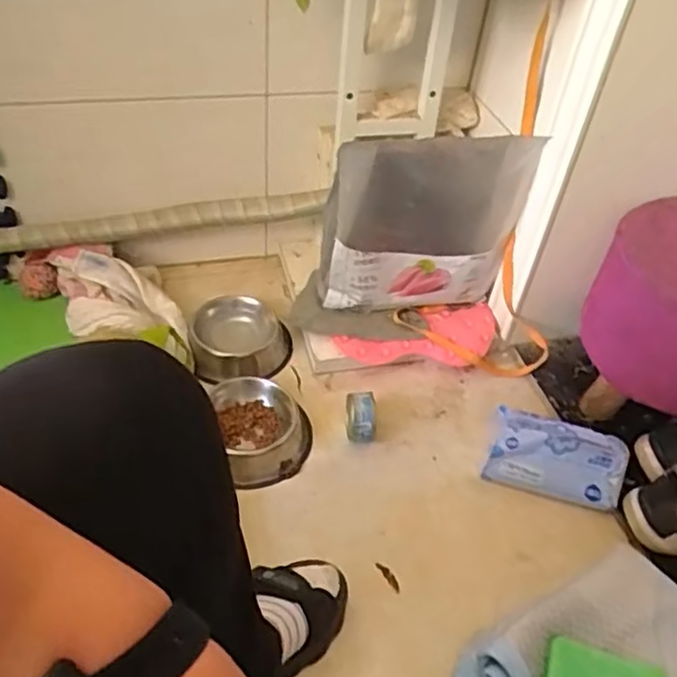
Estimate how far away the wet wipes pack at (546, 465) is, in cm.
88.6
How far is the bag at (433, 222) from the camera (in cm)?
97.3
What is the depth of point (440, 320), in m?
1.023
